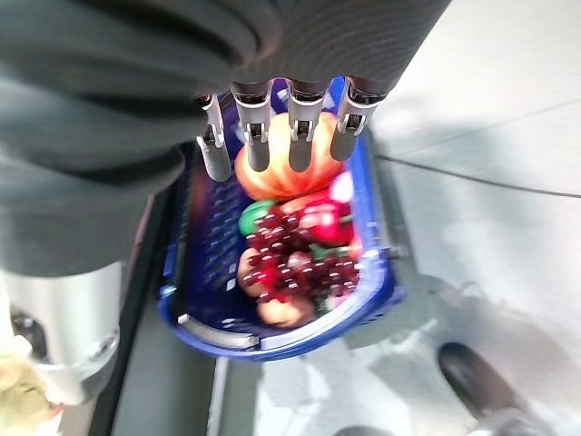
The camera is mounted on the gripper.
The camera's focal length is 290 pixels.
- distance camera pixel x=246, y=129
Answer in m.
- I'd estimate 0.157 metres.
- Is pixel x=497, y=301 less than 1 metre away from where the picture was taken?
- Yes.
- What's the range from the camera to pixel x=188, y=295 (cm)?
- I'd say 42.3 centimetres.
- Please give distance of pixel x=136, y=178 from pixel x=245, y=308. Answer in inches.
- roughly 18.1 inches
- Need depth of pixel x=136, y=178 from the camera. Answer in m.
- Pixel x=136, y=178 sits about 0.062 metres away.
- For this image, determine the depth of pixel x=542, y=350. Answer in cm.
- Around 48.6 centimetres.
